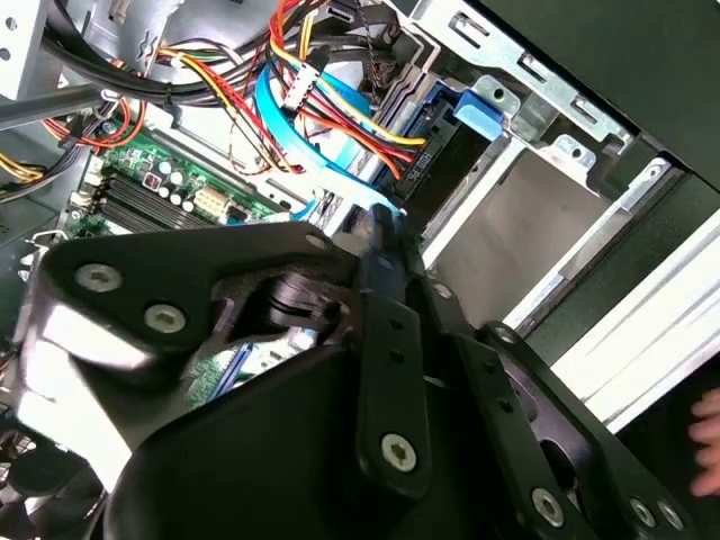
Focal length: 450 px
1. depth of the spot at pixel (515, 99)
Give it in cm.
15
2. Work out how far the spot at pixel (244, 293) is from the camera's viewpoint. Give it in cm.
10
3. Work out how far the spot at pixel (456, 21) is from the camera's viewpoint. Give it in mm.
129
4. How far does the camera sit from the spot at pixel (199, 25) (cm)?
27
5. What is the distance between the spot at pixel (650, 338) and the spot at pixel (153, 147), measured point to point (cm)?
43
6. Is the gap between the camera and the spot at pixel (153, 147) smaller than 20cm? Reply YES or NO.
NO
